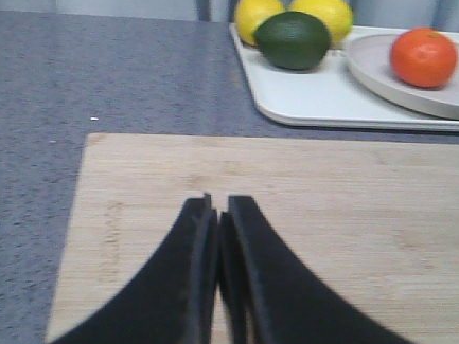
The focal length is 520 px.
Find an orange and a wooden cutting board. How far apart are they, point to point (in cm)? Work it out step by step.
Orange: pixel (423, 54), depth ≈ 54.8 cm
Wooden cutting board: pixel (413, 229), depth ≈ 34.6 cm
Offset across the image ≈ 16.2 cm
Depth offset = 54.8 - 34.6 = 20.2 cm
Straight-line distance = sqrt(offset across the image^2 + depth offset^2) = sqrt(16.2^2 + 20.2^2) = 25.9 cm
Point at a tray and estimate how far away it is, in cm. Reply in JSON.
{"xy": [324, 96], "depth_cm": 53.9}
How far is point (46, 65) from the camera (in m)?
0.548
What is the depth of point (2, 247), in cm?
31.8
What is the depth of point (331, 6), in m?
0.635
